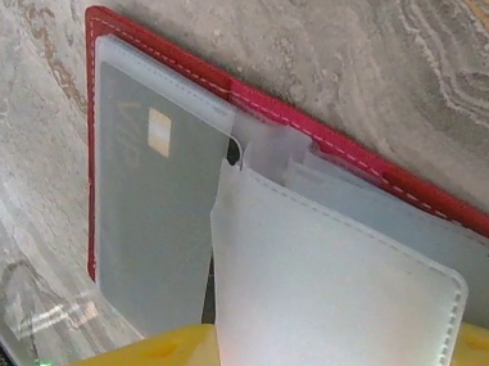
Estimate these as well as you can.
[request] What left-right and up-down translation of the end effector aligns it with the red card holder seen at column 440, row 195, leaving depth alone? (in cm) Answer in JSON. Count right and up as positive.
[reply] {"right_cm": 2.2, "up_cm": 2.7}
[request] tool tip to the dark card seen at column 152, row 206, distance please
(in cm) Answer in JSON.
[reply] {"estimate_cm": 7.6}
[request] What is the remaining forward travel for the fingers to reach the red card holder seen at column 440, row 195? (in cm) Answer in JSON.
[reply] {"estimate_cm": 0.9}
